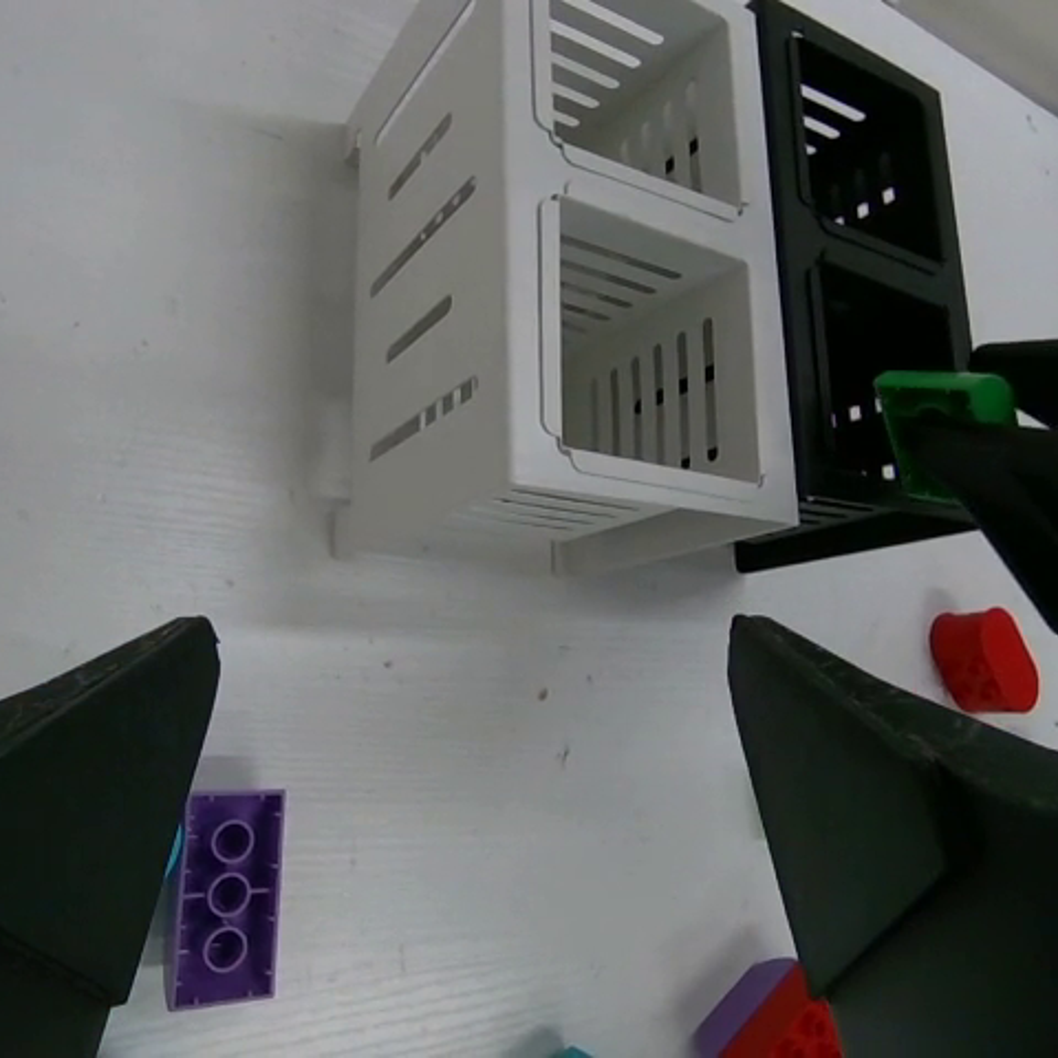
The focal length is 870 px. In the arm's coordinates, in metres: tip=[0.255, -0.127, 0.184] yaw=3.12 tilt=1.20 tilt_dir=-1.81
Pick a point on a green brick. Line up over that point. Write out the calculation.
Green brick: at (942, 408)
Where the gripper would land: (231, 699)
Gap right in the picture ≈ 0.167 m
Gap up in the picture ≈ 0.082 m
Picture right, in the arm's axes = (cos(yaw), sin(yaw)) = (cos(3.12), sin(3.12)) = (-1.000, 0.022)
Picture up, in the arm's axes = (-sin(yaw), cos(yaw)) = (-0.022, -1.000)
Move = gap right · picture right + gap up · picture up = 0.167 · (-1.000, 0.022) + 0.082 · (-0.022, -1.000) = (-0.169, -0.078) m
Target = tip + move = (0.255, -0.127) + (-0.169, -0.078) = (0.086, -0.205) m
Length of the move = √((-0.169)² + (-0.078)²) = 0.186 m
Already lined up (within 0.02 m)? 0.186 ≥ 0.02, so no
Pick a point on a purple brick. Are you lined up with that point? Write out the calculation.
Purple brick: at (225, 895)
Where the gripper would land: (231, 699)
Gap right in the picture ≈ -0.001 m
Gap up in the picture ≈ -0.063 m
Picture right, in the arm's axes = (cos(yaw), sin(yaw)) = (cos(3.12), sin(3.12)) = (-1.000, 0.022)
Picture up, in the arm's axes = (-sin(yaw), cos(yaw)) = (-0.022, -1.000)
Move = gap right · picture right + gap up · picture up = -0.001 · (-1.000, 0.022) + (-0.063) · (-0.022, -1.000) = (0.002, 0.063) m
Target = tip + move = (0.255, -0.127) + (0.002, 0.063) = (0.257, -0.064) m
Length of the move = √(0.002² + 0.063²) = 0.063 m
Lined up (within 0.02 m)? 0.063 ≥ 0.02, so no
